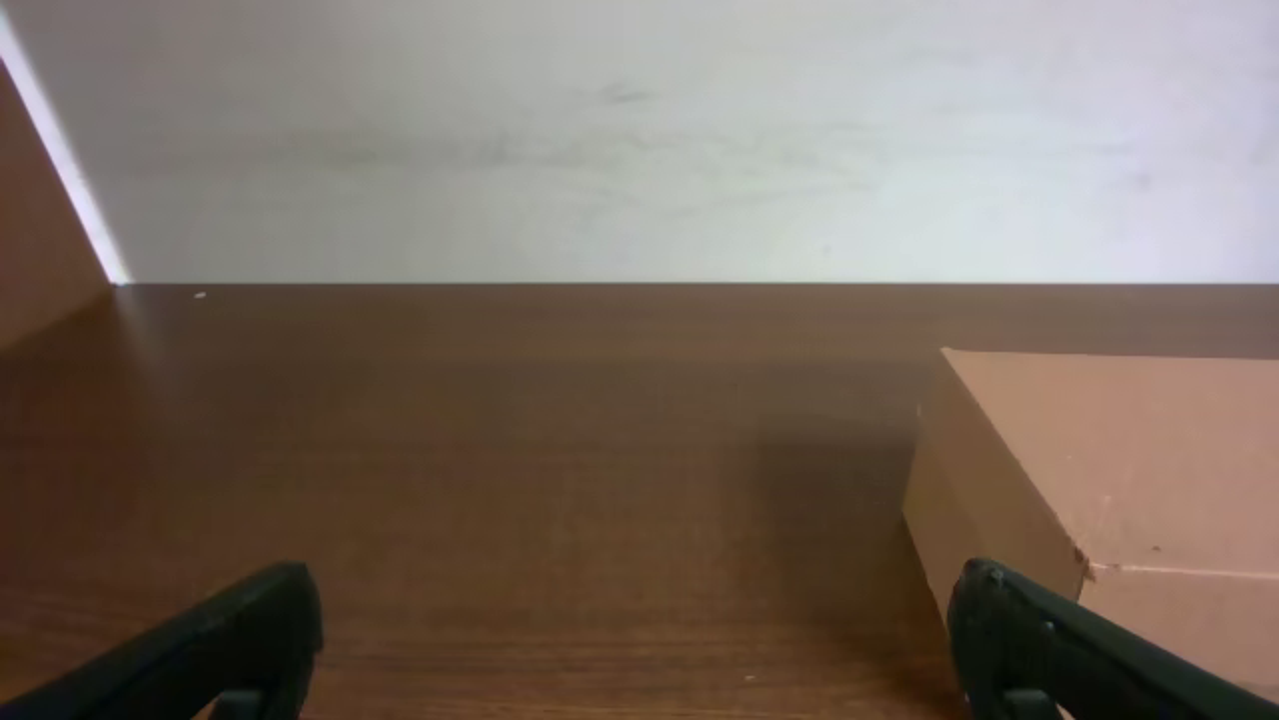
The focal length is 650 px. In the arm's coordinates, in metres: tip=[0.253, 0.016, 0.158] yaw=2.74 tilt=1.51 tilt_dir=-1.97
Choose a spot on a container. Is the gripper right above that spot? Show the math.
Container: at (1120, 481)
Spot straight below the gripper: below the picture
Error right in the picture ≈ 0.158 m
Error up in the picture ≈ 0.100 m
Picture right, in the arm's axes = (cos(yaw), sin(yaw)) = (cos(2.74), sin(2.74)) = (-0.920, 0.391)
Picture up, in the arm's axes = (-sin(yaw), cos(yaw)) = (-0.391, -0.920)
Move = error right × picture right + error up × picture up = 0.158 × (-0.920, 0.391) + 0.100 × (-0.391, -0.920) = (-0.184, -0.030) m
Goal = tip + move = (0.253, 0.016) + (-0.184, -0.030) = (0.069, -0.014) m
Length of the move = √((-0.184)² + (-0.030)²) = 0.186 m
Lined up (within 0.02 m)? 0.186 ≥ 0.02, so no
